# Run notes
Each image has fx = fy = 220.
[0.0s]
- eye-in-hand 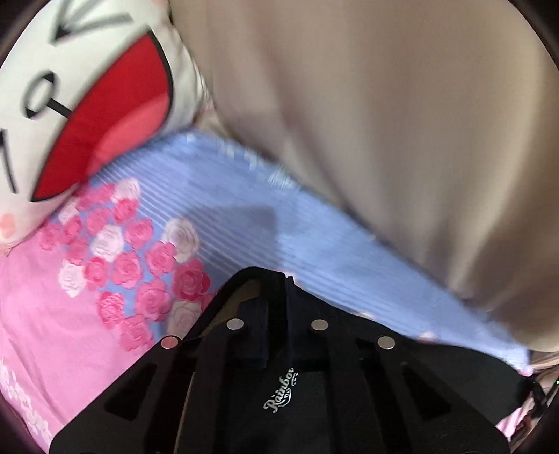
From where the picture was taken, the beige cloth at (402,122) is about 0.100m away.
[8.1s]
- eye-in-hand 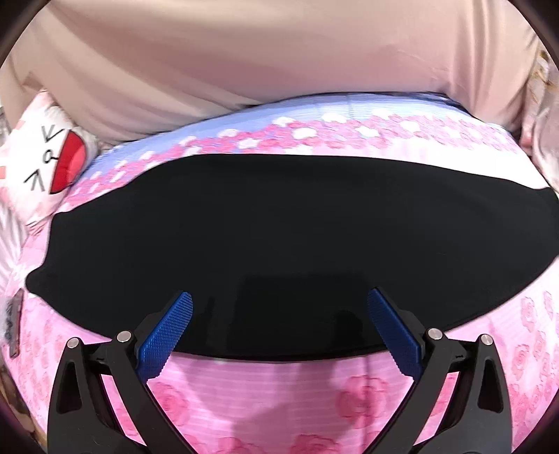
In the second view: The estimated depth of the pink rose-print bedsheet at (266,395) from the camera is 0.108m.
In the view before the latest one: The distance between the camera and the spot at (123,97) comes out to 0.119m.
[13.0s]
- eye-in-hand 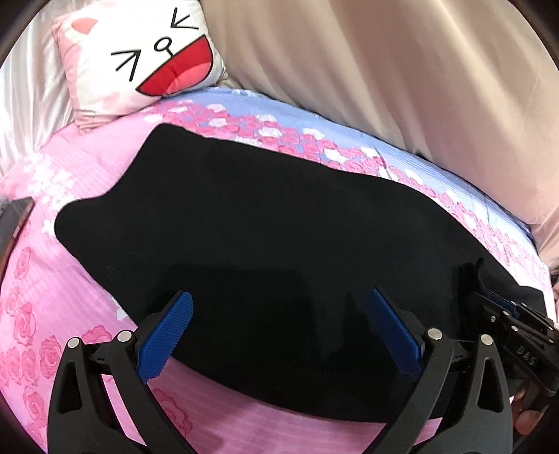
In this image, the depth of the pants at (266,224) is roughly 0.148m.
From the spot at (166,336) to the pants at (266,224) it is 0.096m.
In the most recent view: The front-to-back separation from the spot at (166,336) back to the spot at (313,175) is 0.110m.
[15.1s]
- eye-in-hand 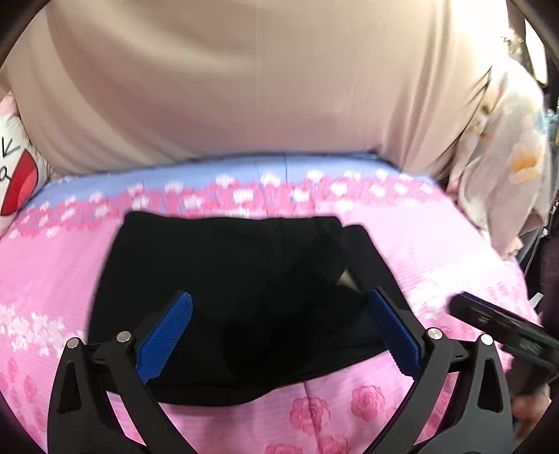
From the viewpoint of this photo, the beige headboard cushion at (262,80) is 0.305m away.
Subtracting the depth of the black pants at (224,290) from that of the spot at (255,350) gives -0.042m.
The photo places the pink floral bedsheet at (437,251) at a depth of 0.321m.
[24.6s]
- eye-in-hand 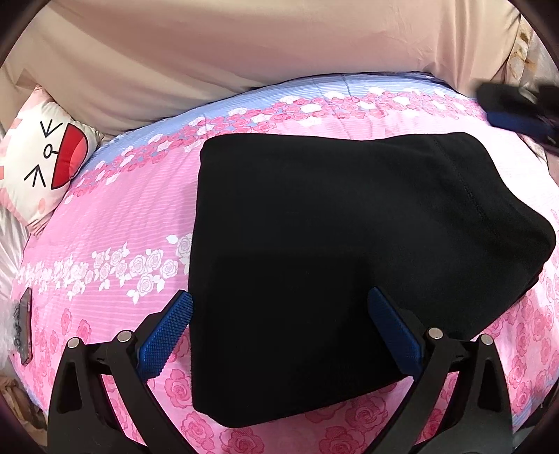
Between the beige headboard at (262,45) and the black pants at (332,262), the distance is 0.396m.
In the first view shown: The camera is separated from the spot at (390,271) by 0.212m.
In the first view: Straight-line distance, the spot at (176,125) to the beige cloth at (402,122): 0.220m.
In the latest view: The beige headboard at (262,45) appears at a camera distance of 0.287m.
